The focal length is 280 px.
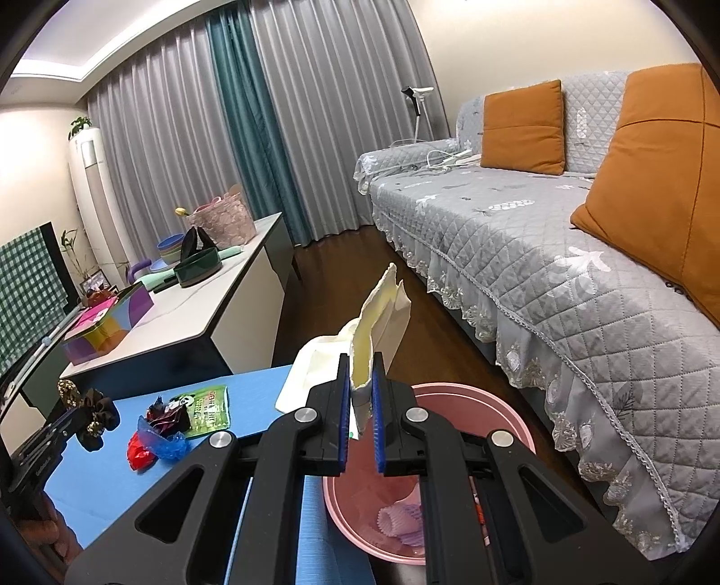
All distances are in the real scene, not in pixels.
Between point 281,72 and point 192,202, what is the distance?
50.25 inches

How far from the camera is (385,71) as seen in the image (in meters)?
1.674

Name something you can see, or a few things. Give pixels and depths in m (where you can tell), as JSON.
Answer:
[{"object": "green panda packet", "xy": [207, 407], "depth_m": 0.353}, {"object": "blue bag", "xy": [166, 443], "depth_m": 0.249}, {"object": "purple foam net", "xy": [400, 522]}, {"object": "pink bin", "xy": [486, 400], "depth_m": 0.319}, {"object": "white paper bag", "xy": [383, 310], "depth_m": 0.146}]

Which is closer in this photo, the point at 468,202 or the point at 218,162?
the point at 468,202

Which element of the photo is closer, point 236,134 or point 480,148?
point 480,148

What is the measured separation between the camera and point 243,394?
384 millimetres

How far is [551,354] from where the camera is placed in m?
0.355

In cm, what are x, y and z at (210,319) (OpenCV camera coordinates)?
(-25.6, 4.1, 42.3)

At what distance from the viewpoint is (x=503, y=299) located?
45.6 cm

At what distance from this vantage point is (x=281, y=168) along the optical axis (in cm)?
188.9

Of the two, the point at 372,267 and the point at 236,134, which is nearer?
the point at 372,267

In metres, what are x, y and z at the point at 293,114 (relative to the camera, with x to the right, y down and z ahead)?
(-0.515, -1.393, 1.747)

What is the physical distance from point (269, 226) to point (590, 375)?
115.2cm

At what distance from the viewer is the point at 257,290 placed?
2.369ft

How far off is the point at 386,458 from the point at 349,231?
7.359 ft

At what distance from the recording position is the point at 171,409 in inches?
13.60

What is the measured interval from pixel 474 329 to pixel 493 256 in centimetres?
24.9

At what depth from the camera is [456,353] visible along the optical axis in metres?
0.780
